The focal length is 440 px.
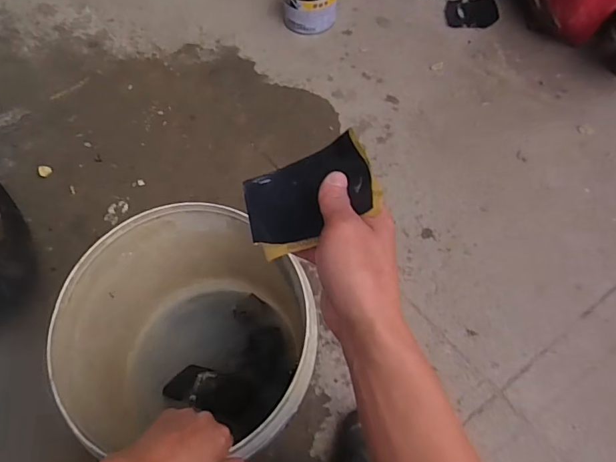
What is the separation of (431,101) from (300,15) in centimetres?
45.6

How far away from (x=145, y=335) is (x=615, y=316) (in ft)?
2.880

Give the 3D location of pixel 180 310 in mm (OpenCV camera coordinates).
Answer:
(-235, 143, 783)

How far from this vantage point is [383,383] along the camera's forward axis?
28.0 cm

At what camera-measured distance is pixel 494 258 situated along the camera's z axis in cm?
93.3

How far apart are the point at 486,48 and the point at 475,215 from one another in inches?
21.00

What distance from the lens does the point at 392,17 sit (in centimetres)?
133.9

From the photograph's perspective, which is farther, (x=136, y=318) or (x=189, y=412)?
(x=136, y=318)

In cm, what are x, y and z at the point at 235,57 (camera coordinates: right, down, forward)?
(-21.6, -51.0, 122.9)

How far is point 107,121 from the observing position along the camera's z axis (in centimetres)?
110.0

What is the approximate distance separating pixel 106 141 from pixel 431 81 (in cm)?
87.2

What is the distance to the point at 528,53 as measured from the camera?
4.057 feet

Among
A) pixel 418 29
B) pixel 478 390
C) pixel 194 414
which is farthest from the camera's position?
pixel 418 29

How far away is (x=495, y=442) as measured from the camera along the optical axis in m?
0.803

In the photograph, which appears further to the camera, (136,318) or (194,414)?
(136,318)

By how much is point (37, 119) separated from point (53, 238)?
0.398 meters

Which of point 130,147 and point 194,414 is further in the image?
point 130,147

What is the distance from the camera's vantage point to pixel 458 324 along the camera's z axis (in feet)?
2.889

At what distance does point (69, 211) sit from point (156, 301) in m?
0.430

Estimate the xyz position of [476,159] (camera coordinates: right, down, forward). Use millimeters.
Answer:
(393, -172, 1066)

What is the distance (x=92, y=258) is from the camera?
21.26 inches

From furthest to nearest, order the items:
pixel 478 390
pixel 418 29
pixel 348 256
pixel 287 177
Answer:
1. pixel 418 29
2. pixel 478 390
3. pixel 287 177
4. pixel 348 256

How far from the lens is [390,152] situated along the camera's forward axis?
105.5 centimetres
